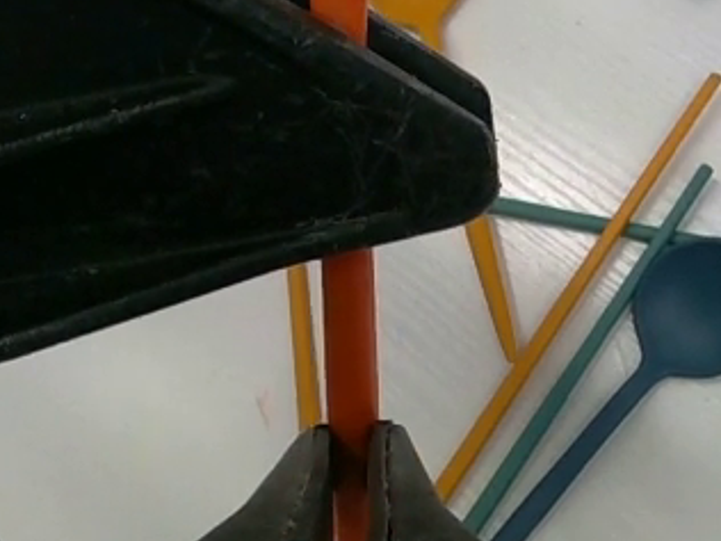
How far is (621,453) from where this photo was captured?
28.0 centimetres

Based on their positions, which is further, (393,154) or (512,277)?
(512,277)

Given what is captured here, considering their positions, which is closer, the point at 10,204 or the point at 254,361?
the point at 10,204

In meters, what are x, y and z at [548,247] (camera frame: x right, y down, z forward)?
(0.064, -0.007, 0.304)

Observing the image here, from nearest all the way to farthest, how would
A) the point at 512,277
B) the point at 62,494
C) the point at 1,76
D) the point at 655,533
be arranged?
the point at 1,76 < the point at 655,533 < the point at 512,277 < the point at 62,494

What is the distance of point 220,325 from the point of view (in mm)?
353

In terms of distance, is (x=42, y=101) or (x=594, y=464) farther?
(x=594, y=464)

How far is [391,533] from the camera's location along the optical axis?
0.312ft

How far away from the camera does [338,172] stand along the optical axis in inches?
4.33

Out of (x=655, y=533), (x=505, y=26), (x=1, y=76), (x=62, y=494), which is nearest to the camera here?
(x=1, y=76)

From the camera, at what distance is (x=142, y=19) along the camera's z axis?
0.099m

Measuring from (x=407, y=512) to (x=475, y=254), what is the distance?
21.1 centimetres

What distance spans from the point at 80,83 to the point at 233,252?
0.087ft

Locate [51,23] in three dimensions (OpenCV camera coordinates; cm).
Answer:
(-3.3, -2.6, 9.8)

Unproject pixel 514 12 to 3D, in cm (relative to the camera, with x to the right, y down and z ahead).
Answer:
(5.5, -9.2, 32.9)

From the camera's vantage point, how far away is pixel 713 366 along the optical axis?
26.8 centimetres

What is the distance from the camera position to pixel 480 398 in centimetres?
30.3

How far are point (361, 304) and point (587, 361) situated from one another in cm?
16.7

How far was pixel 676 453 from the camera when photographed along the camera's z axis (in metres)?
0.273

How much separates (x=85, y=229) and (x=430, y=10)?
252 millimetres

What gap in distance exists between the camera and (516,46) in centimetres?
32.5

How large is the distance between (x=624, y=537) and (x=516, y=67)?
0.541 feet

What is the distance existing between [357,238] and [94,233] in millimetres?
32
